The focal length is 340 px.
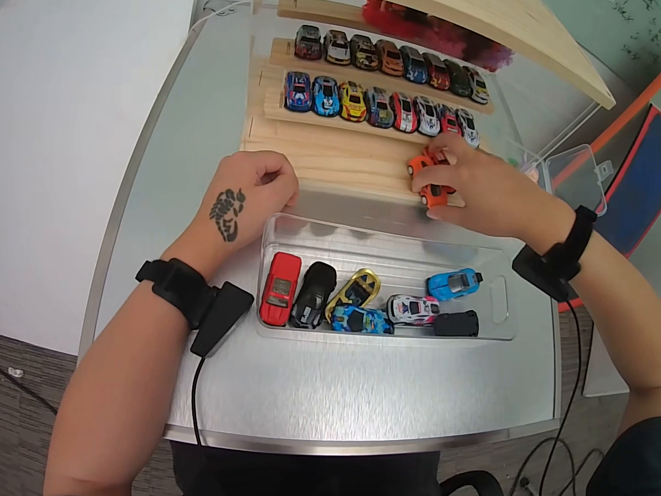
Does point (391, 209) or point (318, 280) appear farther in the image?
point (391, 209)

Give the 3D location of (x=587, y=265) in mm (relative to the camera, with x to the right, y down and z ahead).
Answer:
(235, 13, 244)

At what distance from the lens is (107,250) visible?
0.299 meters

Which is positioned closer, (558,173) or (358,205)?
(358,205)

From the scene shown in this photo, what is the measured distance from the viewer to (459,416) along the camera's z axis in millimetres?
330

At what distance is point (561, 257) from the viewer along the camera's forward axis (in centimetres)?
26.3

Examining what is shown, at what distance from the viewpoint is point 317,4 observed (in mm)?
329

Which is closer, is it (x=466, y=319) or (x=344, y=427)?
(x=344, y=427)

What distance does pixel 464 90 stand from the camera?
37.3 cm

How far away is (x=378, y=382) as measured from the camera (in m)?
0.322

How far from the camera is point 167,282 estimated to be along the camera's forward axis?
0.246 metres

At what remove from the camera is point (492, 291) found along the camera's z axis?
35.9cm

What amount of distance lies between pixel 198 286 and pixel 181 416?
0.414 feet

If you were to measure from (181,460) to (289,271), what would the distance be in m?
0.300

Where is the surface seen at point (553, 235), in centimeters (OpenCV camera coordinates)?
(20.3, -1.3, 26.1)

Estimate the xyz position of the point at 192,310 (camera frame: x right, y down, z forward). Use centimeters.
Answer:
(-11.6, 5.3, 26.8)

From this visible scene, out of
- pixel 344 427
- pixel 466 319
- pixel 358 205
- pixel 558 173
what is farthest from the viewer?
pixel 558 173

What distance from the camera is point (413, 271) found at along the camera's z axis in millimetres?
378

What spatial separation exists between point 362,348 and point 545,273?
0.657 feet

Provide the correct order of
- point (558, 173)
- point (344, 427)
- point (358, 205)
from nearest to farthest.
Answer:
point (344, 427) < point (358, 205) < point (558, 173)

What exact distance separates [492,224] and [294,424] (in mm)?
268

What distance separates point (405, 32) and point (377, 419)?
1.391 feet

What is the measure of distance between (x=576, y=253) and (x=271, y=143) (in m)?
0.345
